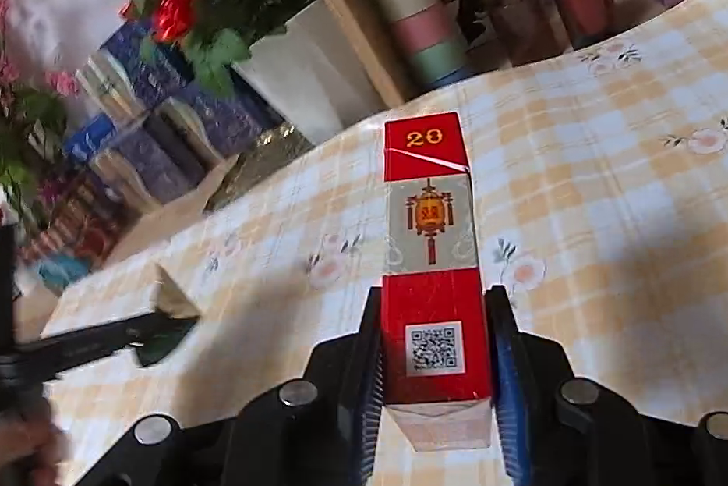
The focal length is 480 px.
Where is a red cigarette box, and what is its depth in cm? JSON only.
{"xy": [437, 369], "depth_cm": 9.8}
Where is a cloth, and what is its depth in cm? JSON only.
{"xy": [715, 200], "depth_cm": 26.8}
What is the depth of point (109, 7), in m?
0.811
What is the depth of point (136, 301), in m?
0.526
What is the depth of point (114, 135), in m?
0.828
